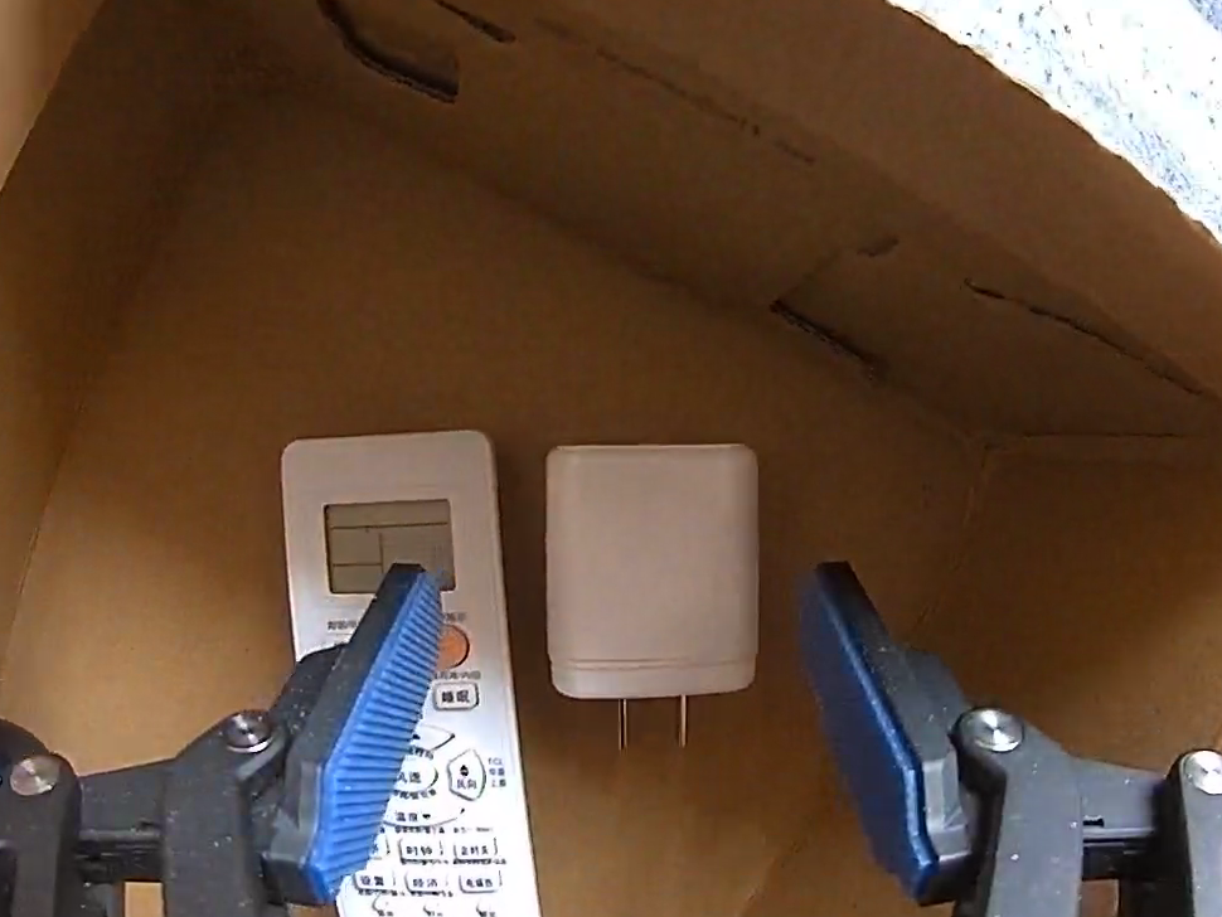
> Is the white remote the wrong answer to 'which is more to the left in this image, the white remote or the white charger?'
no
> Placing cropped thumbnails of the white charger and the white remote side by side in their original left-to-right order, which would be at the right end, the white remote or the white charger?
the white charger
